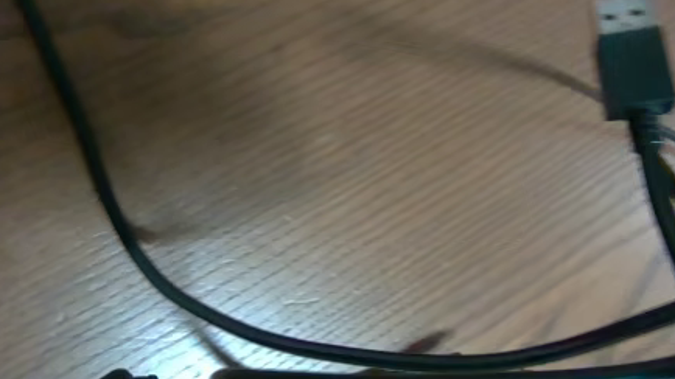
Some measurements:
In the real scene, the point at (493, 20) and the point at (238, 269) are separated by 14.9 cm, point to point.
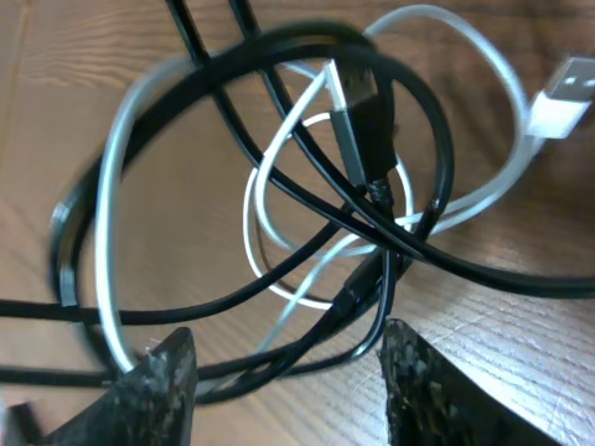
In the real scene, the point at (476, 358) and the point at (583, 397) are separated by 3.3 cm, point to point.
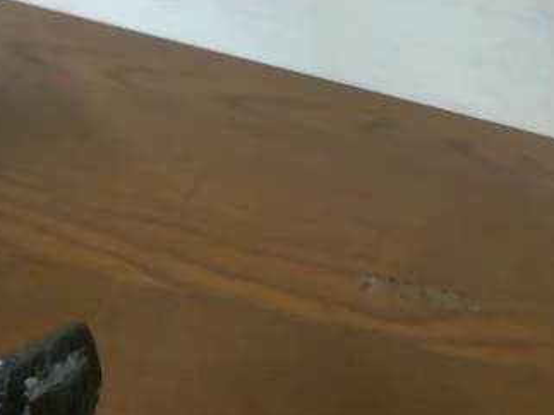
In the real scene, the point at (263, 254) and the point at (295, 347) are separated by 7.4 cm, point to point.
